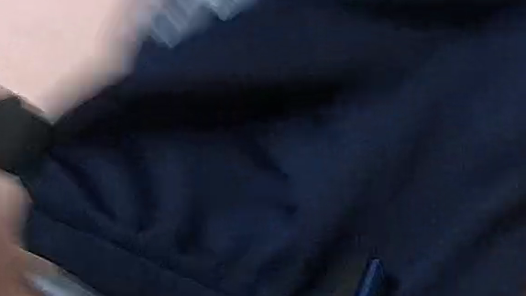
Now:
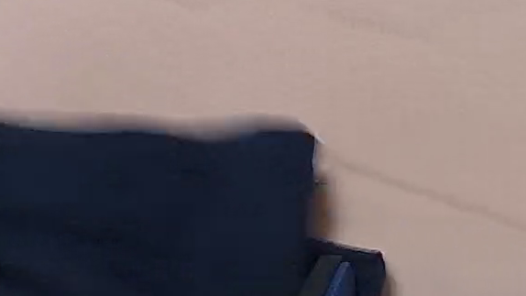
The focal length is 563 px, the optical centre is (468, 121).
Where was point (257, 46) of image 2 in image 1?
out of view
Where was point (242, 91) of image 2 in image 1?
out of view
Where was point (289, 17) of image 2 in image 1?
out of view
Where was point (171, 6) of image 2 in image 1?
out of view
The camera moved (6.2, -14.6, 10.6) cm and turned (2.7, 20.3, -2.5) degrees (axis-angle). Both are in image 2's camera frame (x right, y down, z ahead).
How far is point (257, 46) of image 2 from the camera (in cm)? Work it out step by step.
Same point in image 1: out of view, so can't triangulate
Depth ~ 17.7 cm
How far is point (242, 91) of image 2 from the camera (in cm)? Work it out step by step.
Same point in image 1: out of view, so can't triangulate
Depth ~ 16.7 cm
